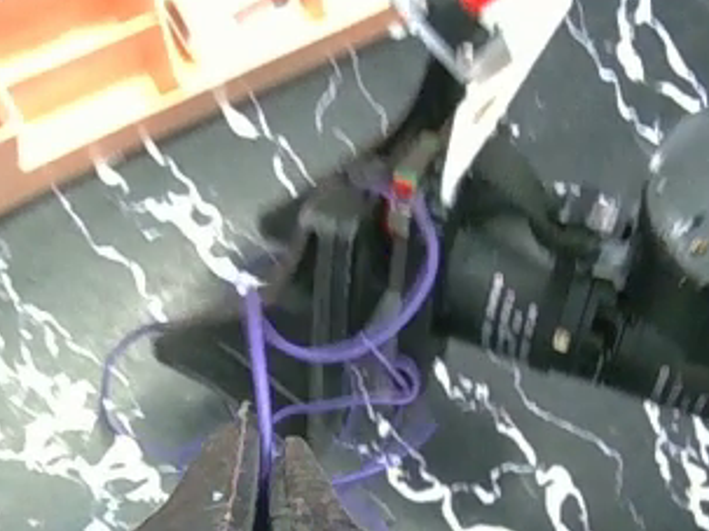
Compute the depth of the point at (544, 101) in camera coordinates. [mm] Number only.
552
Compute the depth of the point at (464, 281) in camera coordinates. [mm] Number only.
329
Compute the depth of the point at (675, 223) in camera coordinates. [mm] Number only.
249
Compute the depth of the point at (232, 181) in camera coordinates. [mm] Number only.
490
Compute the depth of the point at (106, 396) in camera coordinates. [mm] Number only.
446
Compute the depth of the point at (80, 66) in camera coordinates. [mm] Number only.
432
